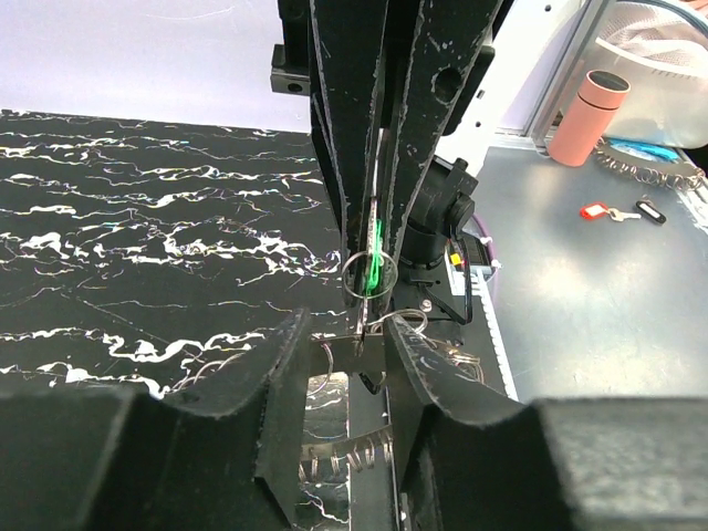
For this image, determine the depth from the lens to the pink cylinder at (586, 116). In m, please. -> 0.651 meters
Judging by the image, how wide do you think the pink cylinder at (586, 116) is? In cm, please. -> 6.4 centimeters
